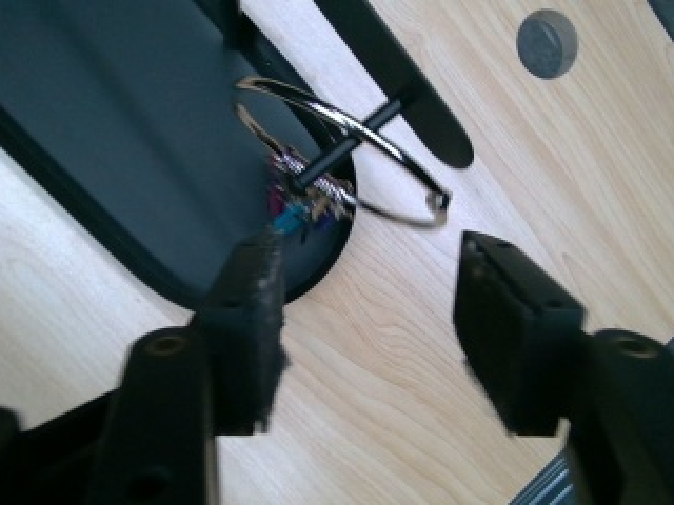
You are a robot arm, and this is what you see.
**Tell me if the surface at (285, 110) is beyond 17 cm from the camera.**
Yes.

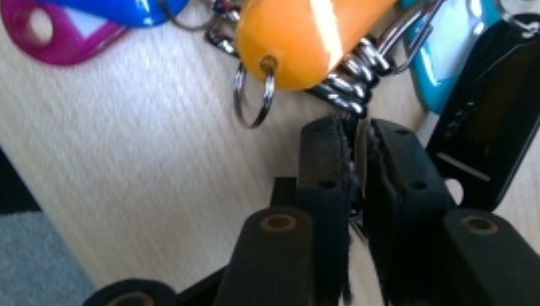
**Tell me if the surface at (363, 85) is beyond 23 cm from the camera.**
No.

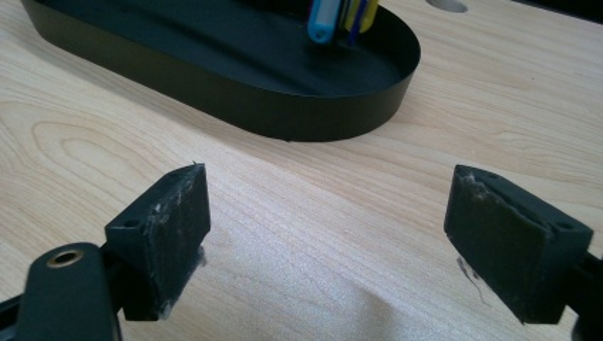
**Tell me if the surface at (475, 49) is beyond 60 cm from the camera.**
No.

